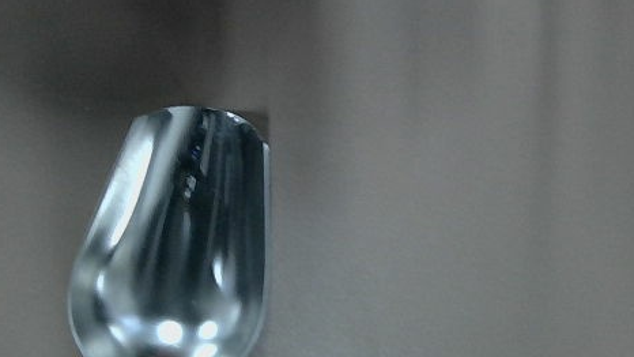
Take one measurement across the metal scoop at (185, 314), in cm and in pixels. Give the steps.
Actual size ~ 9.7 cm
Edges: (69, 309), (263, 318)
Size in pixels = sqrt((263 - 69)**2 + (318 - 309)**2) = 194 px
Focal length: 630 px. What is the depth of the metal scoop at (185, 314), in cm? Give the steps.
Distance = focal length * actual size / size in pixels = 630 * 9.7 / 194 = 31.5 cm
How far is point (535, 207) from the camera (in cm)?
34.1
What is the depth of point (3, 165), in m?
0.344
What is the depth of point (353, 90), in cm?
33.6
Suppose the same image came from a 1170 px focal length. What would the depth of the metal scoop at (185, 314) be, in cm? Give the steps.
Distance = focal length * actual size / size in pixels = 1170 * 9.7 / 194 = 58.5 cm
